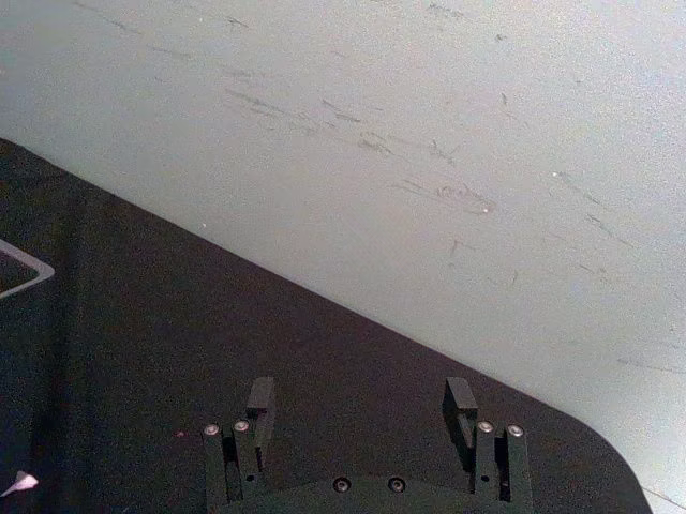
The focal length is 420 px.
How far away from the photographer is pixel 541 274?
1.291 feet

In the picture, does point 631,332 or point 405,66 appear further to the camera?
point 631,332

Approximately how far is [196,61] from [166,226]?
0.566 feet

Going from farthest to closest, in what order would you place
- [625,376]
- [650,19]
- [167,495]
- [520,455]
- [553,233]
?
[625,376]
[553,233]
[650,19]
[167,495]
[520,455]

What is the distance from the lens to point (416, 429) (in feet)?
1.096

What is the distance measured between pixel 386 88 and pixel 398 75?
0.047 ft

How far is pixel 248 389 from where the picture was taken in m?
0.310

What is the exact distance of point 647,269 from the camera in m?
0.367

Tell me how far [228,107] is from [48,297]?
233 millimetres

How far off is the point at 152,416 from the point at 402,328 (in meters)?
0.264

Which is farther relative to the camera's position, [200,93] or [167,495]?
[200,93]

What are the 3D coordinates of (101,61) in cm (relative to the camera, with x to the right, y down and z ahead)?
(-25.2, -20.6, 44.0)

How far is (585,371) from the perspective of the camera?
0.416 meters

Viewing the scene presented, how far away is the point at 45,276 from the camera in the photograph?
15.7 centimetres

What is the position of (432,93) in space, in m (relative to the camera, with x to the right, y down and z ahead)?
(0.079, -0.141, 0.363)

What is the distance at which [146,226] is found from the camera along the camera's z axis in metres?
0.445

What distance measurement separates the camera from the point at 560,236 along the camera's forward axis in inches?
14.83

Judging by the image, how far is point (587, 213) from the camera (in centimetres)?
36.4

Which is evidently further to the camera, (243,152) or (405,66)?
(243,152)

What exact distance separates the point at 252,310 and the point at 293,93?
206mm

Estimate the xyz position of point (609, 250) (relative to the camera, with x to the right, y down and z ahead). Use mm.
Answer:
(238, -6, 370)

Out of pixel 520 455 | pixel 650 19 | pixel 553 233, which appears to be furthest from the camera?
pixel 553 233

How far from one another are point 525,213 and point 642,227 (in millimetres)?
94
